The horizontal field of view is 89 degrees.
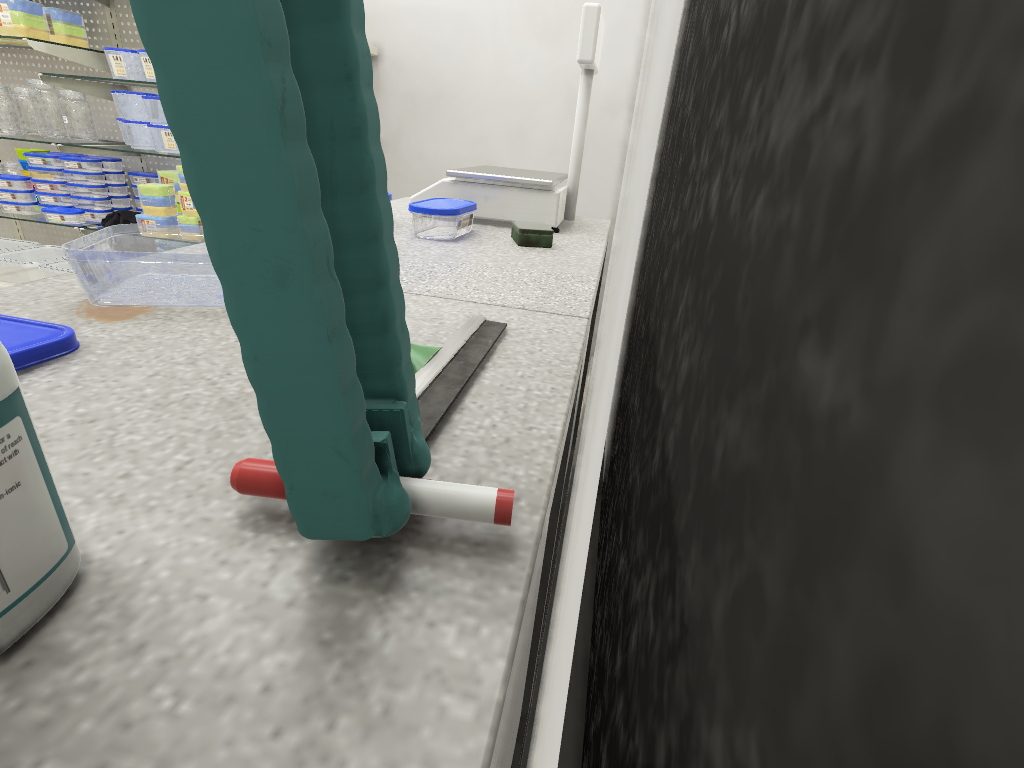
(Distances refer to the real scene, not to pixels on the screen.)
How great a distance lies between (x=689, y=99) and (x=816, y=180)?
856 mm

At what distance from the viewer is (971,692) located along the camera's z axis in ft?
0.405

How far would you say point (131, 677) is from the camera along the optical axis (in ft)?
0.583

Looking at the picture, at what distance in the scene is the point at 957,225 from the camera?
0.512 ft

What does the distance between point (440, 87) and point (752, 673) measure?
2.478 meters

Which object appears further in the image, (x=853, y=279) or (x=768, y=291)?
(x=768, y=291)

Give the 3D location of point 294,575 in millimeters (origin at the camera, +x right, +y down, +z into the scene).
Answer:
(-94, 83, 223)

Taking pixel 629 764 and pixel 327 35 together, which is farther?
pixel 629 764

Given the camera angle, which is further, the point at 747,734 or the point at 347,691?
the point at 747,734

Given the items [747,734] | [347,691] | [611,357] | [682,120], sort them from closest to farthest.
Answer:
[611,357], [347,691], [747,734], [682,120]

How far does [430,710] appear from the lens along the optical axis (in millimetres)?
176

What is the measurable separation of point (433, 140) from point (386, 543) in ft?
7.910

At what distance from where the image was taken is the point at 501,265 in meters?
0.790

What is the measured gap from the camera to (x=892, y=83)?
0.689 feet

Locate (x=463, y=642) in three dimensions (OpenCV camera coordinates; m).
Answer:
(-0.019, 0.100, 0.201)

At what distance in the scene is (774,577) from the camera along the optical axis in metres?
0.246

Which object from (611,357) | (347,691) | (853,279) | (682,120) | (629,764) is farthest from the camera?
(682,120)

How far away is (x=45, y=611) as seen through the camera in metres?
0.193

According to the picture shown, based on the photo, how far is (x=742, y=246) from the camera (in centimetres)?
40.8

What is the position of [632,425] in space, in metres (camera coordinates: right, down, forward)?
(0.247, 0.085, 1.060)

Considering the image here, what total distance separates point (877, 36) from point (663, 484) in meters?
0.446

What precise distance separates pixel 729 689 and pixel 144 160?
3258 mm

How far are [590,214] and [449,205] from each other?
1.511 metres
